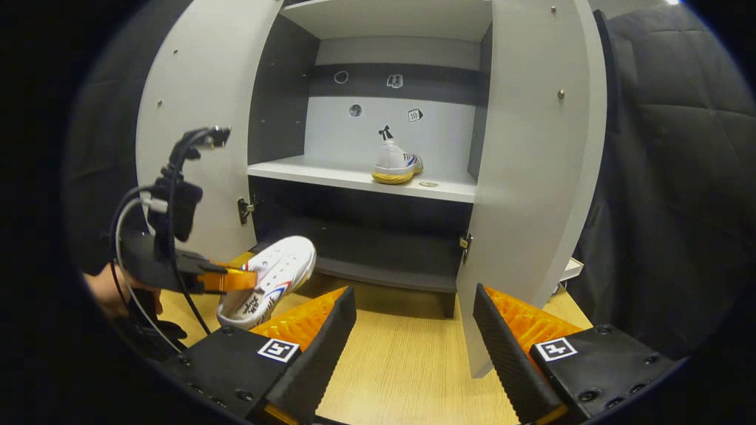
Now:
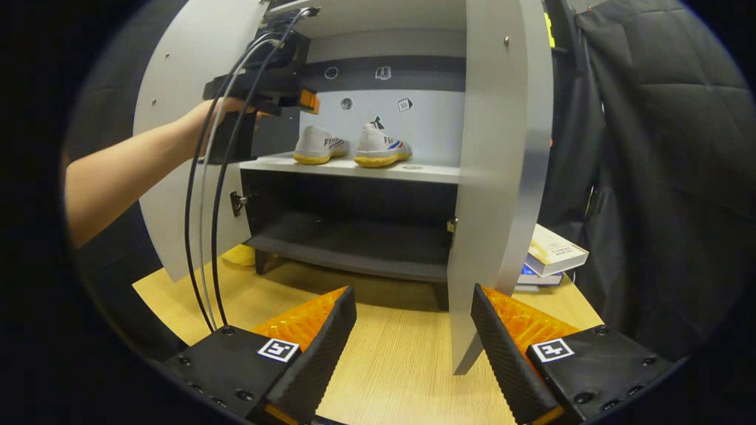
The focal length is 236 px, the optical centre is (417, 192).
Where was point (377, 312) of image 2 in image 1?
[385, 319]
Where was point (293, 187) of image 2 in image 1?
[299, 195]
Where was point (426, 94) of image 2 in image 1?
[437, 105]
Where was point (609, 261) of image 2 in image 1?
[601, 272]
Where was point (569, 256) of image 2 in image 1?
[565, 267]
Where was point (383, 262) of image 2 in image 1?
[394, 274]
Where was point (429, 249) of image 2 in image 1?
[436, 261]
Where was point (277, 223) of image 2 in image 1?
[280, 230]
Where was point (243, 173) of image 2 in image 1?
[250, 179]
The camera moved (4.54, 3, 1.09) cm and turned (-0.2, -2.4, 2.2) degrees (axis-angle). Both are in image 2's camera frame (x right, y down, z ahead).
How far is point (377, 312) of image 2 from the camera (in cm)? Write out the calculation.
In image 1: (385, 319)
Lens distortion: too large to triangulate
Depth ≈ 43.0 cm
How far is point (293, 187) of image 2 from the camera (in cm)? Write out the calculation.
In image 1: (299, 195)
Lens distortion: too large to triangulate
Depth ≈ 65.2 cm
